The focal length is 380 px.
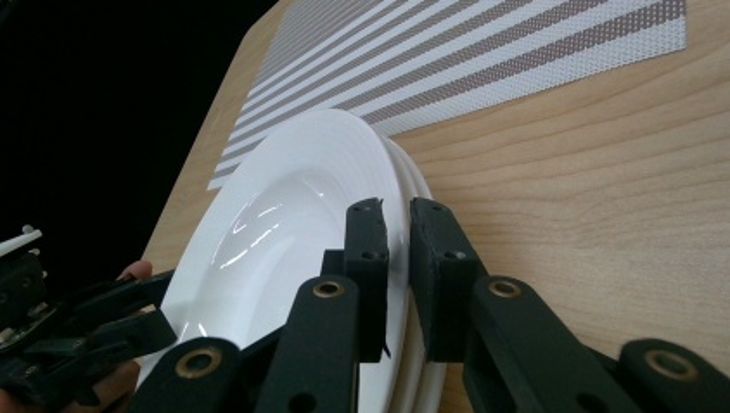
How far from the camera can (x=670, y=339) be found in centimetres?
10.2

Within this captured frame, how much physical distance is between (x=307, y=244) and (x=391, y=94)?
0.383 feet

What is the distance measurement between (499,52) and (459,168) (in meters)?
0.067

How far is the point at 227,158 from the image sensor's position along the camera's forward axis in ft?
1.540

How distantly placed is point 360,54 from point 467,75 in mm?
134

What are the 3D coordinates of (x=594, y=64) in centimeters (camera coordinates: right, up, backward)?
(9.2, 5.7, -15.1)

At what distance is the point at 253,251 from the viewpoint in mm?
234

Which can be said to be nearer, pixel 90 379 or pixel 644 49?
pixel 644 49

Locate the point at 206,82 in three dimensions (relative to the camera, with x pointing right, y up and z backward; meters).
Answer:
(-0.538, 0.423, -1.271)

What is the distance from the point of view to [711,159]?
0.111m

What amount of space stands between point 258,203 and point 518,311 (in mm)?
189

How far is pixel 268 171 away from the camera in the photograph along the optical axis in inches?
8.61

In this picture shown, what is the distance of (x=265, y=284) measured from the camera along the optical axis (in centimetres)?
22.8

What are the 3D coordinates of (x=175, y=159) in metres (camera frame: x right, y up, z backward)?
(-0.638, 0.157, -1.259)

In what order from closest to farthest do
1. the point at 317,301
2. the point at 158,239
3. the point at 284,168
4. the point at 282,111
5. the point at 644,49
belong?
the point at 317,301
the point at 644,49
the point at 284,168
the point at 282,111
the point at 158,239

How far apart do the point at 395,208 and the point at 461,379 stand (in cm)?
6.5

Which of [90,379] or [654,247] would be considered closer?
[654,247]

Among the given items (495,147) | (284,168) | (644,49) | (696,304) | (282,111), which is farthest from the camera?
(282,111)

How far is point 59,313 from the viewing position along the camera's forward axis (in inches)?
9.97

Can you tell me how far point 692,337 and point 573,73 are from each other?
107 mm

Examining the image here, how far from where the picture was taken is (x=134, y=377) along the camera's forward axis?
9.97 inches

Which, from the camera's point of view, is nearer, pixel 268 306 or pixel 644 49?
pixel 644 49

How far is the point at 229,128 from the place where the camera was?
0.512 metres
